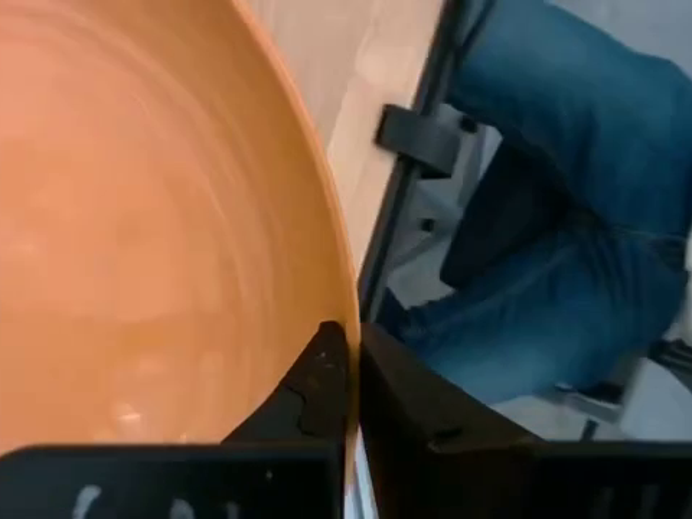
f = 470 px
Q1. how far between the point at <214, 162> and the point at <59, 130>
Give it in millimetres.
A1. 52 millimetres.

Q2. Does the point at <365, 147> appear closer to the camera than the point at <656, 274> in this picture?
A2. Yes.

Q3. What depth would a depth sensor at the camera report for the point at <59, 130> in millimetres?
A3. 134 millimetres.

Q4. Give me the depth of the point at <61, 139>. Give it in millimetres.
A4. 134 millimetres.

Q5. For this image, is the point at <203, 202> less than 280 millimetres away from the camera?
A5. Yes.

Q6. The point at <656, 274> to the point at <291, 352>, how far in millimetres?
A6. 498 millimetres.

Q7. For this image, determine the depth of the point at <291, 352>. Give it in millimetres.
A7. 124 millimetres.

